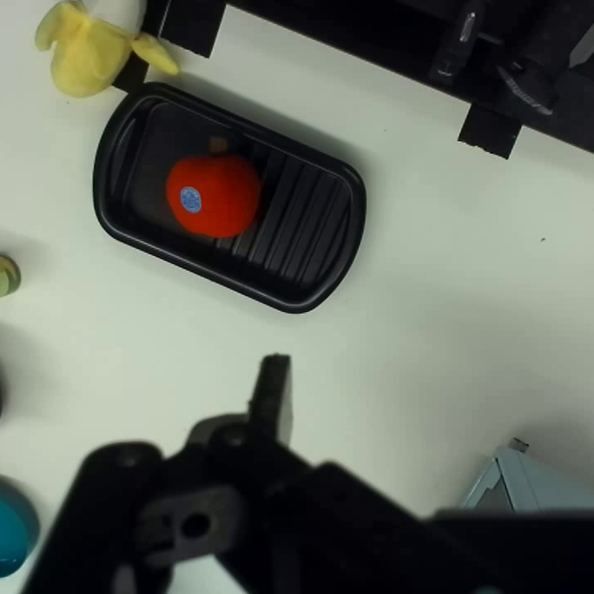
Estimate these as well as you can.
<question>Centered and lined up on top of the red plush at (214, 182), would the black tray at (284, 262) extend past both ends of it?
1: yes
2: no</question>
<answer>1</answer>
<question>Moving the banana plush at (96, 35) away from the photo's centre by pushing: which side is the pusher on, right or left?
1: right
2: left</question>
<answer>1</answer>
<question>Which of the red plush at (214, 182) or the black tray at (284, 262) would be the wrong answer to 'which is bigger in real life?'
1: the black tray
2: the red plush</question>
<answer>2</answer>
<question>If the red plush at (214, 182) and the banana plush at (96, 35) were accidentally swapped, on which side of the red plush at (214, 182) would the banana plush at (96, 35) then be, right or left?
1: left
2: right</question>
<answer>2</answer>
